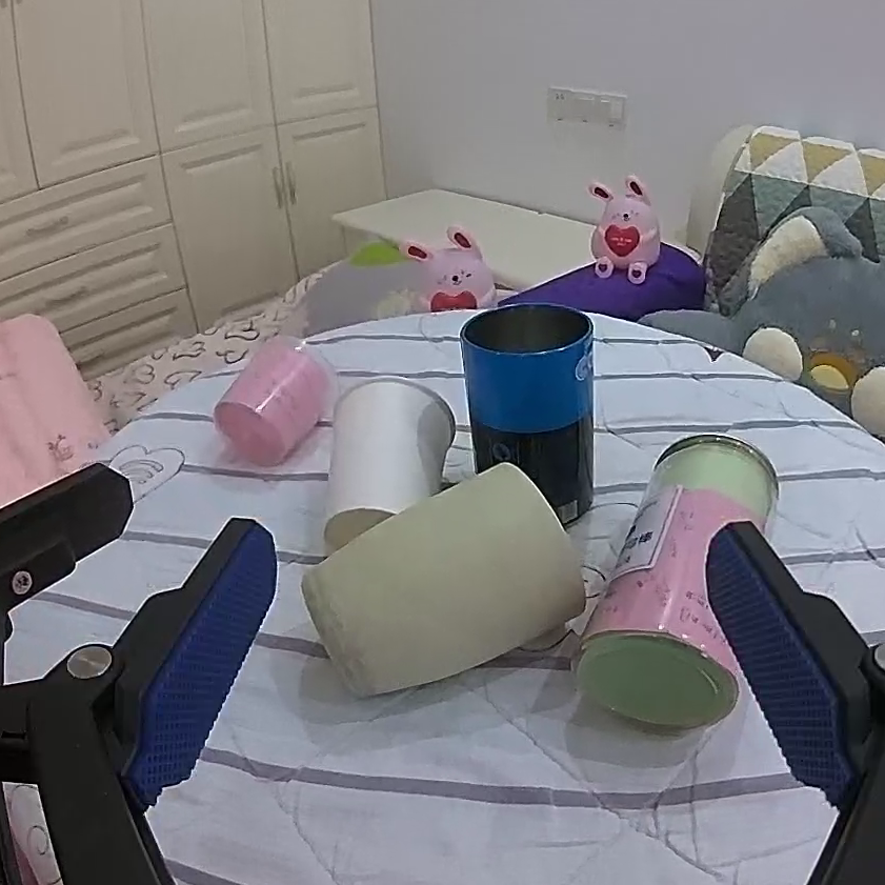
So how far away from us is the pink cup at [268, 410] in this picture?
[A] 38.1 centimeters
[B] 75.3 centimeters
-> A
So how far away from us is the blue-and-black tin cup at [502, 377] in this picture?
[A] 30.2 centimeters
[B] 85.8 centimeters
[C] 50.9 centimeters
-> A
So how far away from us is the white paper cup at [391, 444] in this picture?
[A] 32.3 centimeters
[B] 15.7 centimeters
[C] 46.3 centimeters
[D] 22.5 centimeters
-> A
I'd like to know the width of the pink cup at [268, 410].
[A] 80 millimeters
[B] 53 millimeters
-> A
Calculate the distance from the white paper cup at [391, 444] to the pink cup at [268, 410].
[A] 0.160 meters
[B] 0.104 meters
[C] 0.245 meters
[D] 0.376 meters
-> B
